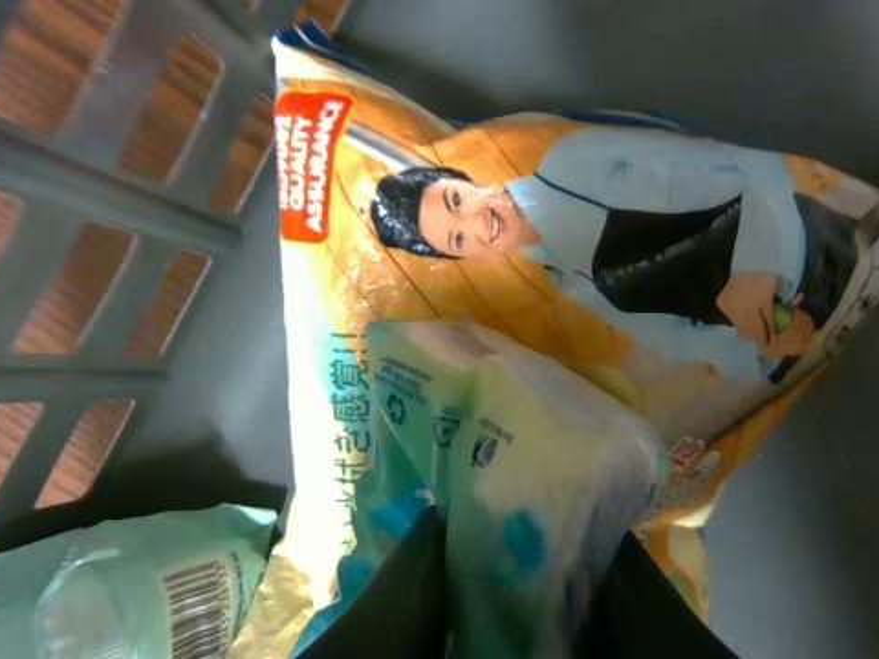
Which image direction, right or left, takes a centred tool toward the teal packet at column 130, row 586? left
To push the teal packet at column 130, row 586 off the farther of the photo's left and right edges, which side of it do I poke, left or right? left
